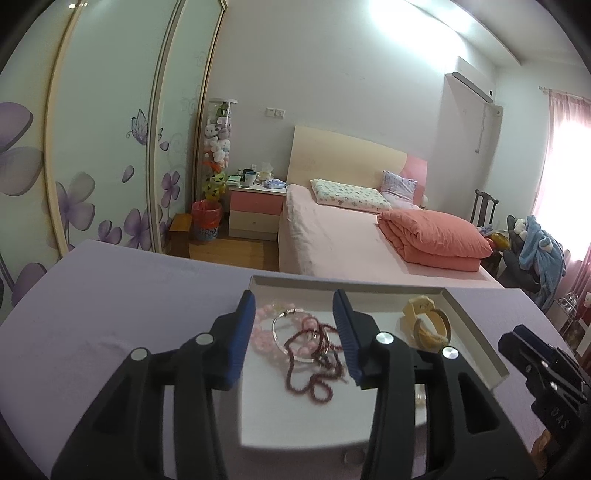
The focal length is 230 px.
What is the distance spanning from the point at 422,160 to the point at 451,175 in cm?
55.7

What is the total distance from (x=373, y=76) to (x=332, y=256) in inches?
74.58

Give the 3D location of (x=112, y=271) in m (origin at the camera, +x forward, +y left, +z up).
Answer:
(0.264, 0.281, -0.047)

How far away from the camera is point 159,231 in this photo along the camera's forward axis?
1329 mm

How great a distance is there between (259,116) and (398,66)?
1549 millimetres

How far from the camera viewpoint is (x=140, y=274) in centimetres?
27.8

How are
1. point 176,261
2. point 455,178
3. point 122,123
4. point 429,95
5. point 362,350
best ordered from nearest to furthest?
point 362,350, point 176,261, point 122,123, point 429,95, point 455,178

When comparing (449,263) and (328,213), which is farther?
(328,213)

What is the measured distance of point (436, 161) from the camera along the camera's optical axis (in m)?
2.115

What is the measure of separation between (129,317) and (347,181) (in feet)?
6.955

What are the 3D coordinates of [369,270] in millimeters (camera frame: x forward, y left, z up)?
(1013, -349, -136)

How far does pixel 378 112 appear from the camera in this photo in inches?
73.50

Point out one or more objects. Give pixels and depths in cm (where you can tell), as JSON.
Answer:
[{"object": "dark red bead string", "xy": [314, 369]}, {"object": "shallow white tray", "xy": [477, 325]}, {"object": "bedside cabinet", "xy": [255, 211], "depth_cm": 185.7}, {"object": "cream stand", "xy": [429, 325]}, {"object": "pink bead bracelet", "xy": [264, 338]}, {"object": "silver bangle", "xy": [292, 332]}]

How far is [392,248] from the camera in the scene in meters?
1.279

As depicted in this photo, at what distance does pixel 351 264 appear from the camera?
103.2 centimetres

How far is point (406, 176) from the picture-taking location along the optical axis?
2.105m

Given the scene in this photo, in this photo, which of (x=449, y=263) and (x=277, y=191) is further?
(x=277, y=191)

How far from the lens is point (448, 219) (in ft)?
3.969
